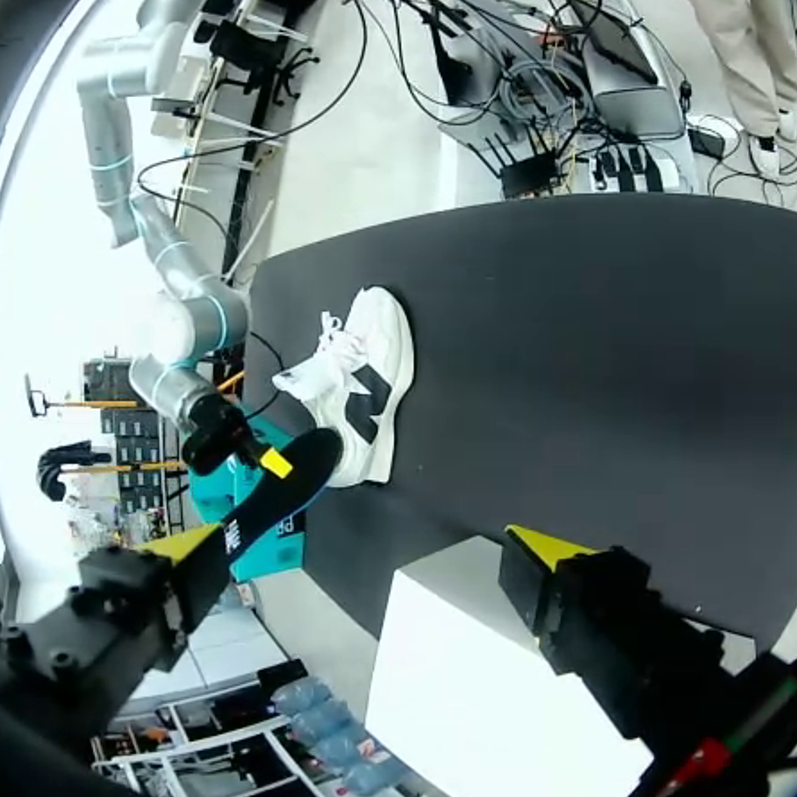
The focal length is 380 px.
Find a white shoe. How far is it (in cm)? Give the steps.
Position in the image: (355, 362)
Opposite edges: (321, 314), (395, 449)
Size in the image = √((395 − 321)² + (449 − 314)²) = 154 px
Physical size ≈ 22.0 cm
Distance = focal length × physical size ÷ size in the image = 380 × 22.0 ÷ 154 = 54.3 cm
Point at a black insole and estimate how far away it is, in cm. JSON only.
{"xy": [258, 518], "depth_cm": 45.7}
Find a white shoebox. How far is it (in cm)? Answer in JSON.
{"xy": [468, 704], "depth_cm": 25.4}
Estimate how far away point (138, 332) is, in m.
2.86
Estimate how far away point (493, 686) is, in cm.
23.8
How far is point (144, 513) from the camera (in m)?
2.99
